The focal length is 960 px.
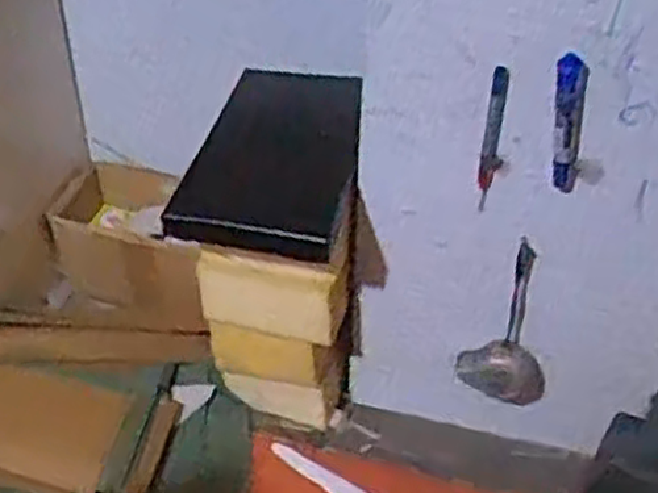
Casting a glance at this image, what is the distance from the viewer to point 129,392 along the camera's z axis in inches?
44.89

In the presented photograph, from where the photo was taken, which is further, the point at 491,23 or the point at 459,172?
the point at 459,172

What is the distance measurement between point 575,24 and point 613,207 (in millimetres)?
186

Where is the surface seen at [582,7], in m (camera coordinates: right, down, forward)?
(0.191, -0.184, 0.769)

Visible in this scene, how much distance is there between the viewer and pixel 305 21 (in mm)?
1033

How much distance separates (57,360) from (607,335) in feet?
2.02

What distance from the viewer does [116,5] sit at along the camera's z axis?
1131 millimetres

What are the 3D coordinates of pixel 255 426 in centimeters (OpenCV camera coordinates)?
(-8.4, 20.5, 109.5)

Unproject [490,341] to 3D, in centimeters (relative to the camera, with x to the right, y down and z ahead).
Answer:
(16.6, 9.9, 105.1)

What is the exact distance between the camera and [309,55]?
42.46 inches

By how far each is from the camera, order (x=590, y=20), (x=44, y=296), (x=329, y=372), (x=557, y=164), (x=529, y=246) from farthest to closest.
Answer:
(x=44, y=296)
(x=329, y=372)
(x=529, y=246)
(x=557, y=164)
(x=590, y=20)

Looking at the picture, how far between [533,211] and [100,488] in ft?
1.73

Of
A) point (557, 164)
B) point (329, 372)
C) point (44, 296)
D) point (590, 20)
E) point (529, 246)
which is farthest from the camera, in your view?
point (44, 296)

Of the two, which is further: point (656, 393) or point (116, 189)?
point (116, 189)

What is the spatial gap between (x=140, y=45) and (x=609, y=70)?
0.59 metres

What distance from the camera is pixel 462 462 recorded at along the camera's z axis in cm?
108.9

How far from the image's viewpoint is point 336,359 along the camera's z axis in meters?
1.05

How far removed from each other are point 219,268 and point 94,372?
0.836 feet

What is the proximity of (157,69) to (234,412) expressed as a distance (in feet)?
1.42

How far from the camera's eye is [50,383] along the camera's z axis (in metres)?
1.13

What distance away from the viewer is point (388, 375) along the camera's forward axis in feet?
3.64

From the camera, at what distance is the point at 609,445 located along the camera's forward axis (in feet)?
3.42

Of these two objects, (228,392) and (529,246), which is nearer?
(529,246)
